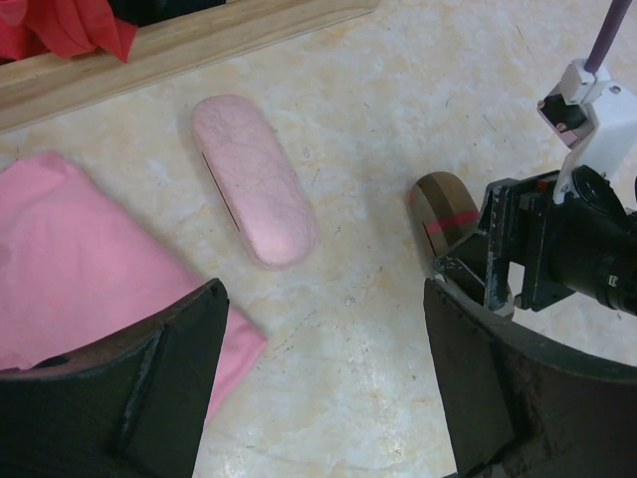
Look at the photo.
[request] What is the distance between the camera and the pink case at (253, 174)?
[reply] 315 millimetres.
[request] What's the grasp width for the pink case at (253, 174)?
[reply] 63 millimetres.
[request] From the image, estimate how long the pink case at (253, 174) really is.
[reply] 156 millimetres.
